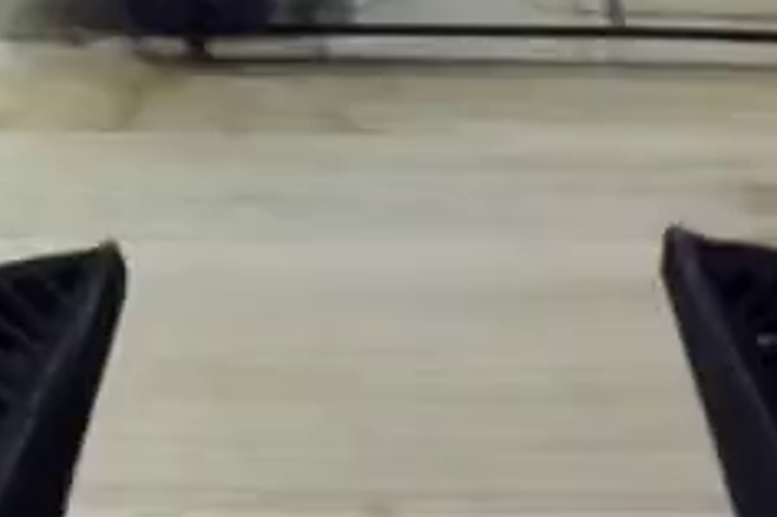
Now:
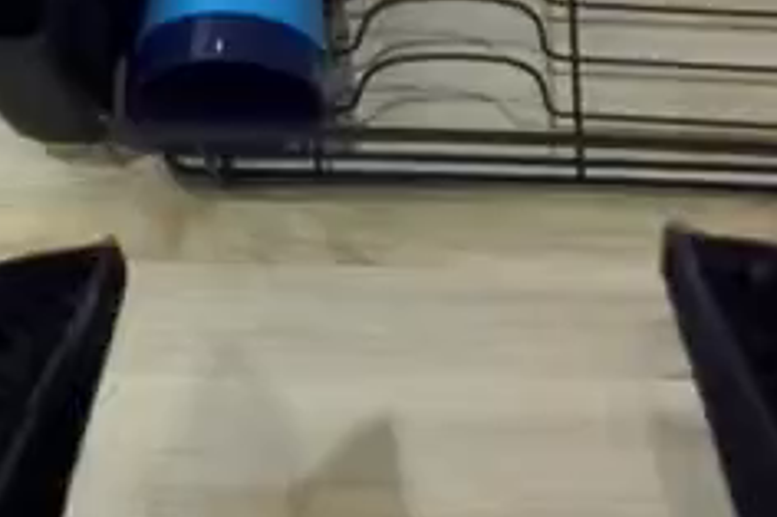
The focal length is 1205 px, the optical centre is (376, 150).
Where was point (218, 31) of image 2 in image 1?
out of view
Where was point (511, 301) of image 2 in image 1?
[543, 166]
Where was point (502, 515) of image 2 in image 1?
[547, 387]
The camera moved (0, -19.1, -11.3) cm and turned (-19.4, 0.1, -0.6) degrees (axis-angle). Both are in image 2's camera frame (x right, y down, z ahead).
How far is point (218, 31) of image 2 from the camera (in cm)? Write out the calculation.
In image 1: out of view, so can't triangulate
Depth by eye ≈ 43.7 cm
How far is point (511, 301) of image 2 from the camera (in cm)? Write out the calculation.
In image 1: (543, 166)
Lens distortion: small
With the camera's turn undone = (543, 166) rotated by (19.4, -0.1, 0.6) degrees = (552, -254)
Parallax in y = -254 − 301 = -555 px
Pixels from centre = -254 − 150 = -404 px
Depth = (focal length × move down − pixels from centre × move ahead) ÷ parallax = (1205 × (-19.1) − (-404) × (-11.3)) ÷ (-555) = (-23015.5 − 4565.2) ÷ (-555) = -27580.7 ÷ (-555) = 49.7 cm
